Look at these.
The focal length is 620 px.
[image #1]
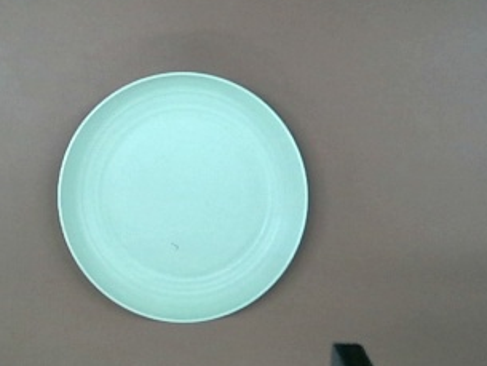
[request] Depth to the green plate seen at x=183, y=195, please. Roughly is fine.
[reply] That's 0.58 m.
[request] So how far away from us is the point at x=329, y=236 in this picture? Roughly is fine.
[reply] Roughly 0.59 m.
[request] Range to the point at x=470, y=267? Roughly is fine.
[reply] Approximately 0.59 m.
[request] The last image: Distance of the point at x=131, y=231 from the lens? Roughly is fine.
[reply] That's 0.58 m.
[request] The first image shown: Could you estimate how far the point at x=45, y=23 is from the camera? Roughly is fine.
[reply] Somewhere near 0.58 m.
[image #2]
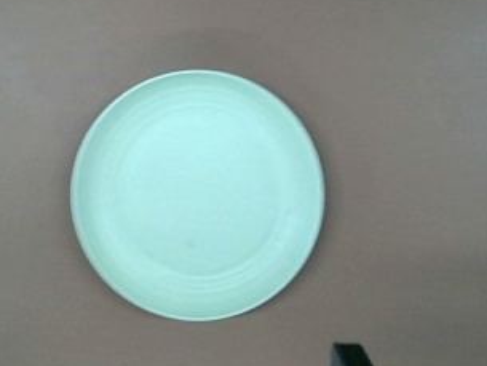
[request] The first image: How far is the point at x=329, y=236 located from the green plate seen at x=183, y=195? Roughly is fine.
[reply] It comes to 0.14 m.
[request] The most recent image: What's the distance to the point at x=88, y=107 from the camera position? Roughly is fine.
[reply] About 0.58 m.
